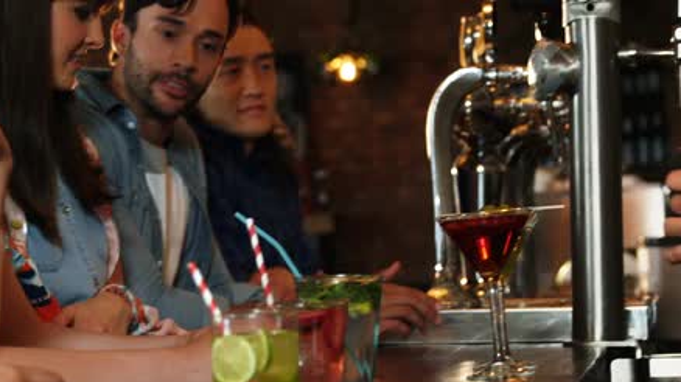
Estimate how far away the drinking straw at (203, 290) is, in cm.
117.6
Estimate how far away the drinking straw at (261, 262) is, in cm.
133.9
